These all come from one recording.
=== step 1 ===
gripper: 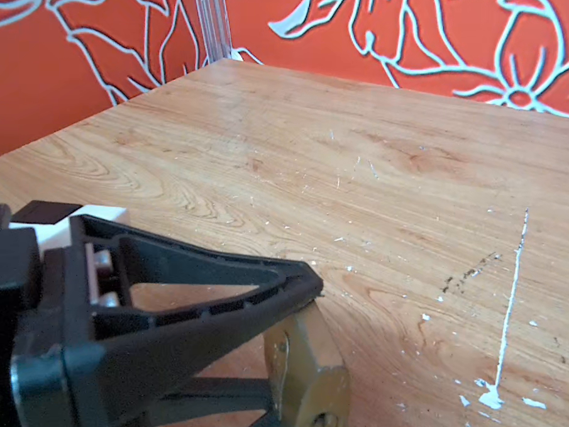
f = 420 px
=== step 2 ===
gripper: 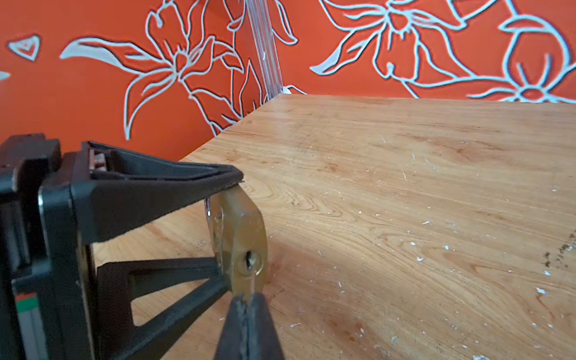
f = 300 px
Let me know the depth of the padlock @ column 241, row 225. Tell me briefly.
135 mm, roughly.
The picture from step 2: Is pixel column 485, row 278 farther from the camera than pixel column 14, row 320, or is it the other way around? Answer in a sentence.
Pixel column 485, row 278, it's more distant.
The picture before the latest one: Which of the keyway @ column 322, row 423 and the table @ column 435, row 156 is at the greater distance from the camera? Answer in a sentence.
My answer is the table.
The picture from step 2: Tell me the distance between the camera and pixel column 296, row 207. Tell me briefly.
Somewhere near 393 mm.
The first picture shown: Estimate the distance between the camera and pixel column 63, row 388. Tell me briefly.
Around 86 mm.
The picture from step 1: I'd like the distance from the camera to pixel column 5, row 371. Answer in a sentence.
The camera is 91 mm from pixel column 5, row 371.
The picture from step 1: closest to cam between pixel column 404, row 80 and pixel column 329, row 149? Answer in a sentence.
It looks like pixel column 329, row 149 is nearer.
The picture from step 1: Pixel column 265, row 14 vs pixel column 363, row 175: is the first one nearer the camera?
No.
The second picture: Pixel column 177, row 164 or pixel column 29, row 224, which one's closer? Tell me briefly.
Pixel column 29, row 224, by the look of it.
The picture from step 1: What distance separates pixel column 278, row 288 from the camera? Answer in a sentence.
Pixel column 278, row 288 sits about 137 mm away.
